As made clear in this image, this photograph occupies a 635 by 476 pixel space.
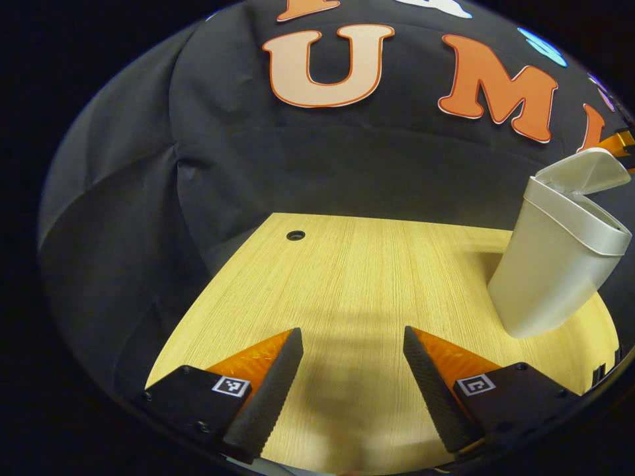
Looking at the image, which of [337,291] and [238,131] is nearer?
[337,291]

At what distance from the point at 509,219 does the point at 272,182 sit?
626 millimetres

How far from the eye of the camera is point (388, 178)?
45.7cm

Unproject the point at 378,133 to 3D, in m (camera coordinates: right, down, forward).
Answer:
(0.122, -0.258, 0.393)

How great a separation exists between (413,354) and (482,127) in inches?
19.42

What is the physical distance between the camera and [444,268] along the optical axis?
334 millimetres

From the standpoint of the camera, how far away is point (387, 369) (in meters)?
0.192

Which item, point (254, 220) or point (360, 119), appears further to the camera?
point (254, 220)

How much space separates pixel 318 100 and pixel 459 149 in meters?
0.334

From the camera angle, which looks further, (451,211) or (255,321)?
(451,211)

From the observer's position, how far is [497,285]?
0.234 metres

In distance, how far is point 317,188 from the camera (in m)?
0.520

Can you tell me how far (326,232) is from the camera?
486 millimetres

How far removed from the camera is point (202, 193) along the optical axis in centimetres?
53.0

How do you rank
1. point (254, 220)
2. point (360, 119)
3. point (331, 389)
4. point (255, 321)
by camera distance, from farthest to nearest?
point (254, 220)
point (360, 119)
point (255, 321)
point (331, 389)

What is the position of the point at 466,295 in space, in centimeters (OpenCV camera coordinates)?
(23.6, 10.5, 26.7)

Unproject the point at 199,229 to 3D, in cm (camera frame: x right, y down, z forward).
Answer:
(-36.9, -3.3, 58.5)

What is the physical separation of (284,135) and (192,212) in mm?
364

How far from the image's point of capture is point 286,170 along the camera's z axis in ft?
1.657

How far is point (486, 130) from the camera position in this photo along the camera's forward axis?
28.6 cm

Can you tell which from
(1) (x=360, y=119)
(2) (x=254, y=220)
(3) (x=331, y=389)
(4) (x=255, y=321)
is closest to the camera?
(3) (x=331, y=389)

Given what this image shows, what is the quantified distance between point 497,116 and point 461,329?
1.547 ft

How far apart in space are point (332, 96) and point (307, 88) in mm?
61
